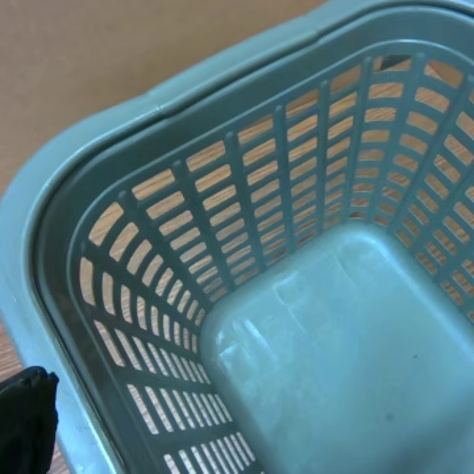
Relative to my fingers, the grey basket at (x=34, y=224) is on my left.
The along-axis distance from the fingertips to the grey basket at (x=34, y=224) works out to 10.1 centimeters.
